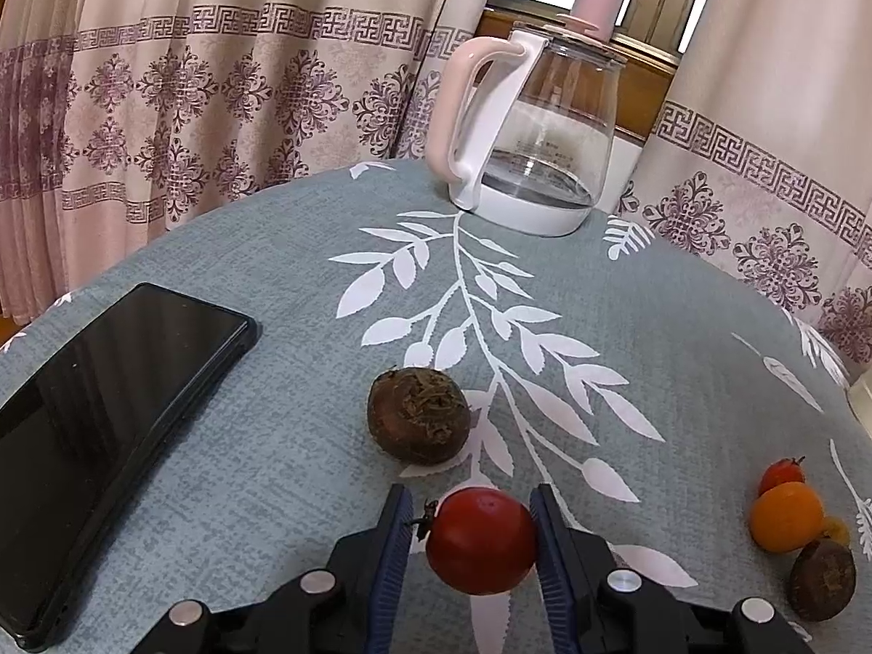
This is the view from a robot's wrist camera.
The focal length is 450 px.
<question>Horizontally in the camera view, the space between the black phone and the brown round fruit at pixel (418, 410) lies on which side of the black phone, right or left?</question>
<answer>right</answer>
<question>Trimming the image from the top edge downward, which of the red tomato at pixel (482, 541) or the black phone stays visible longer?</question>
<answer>the red tomato</answer>
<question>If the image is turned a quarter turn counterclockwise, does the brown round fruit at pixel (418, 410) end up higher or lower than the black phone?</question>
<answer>higher</answer>
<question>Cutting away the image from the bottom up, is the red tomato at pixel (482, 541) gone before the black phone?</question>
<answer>yes</answer>
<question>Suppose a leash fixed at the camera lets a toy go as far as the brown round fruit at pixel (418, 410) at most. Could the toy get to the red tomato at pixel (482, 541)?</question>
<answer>yes</answer>
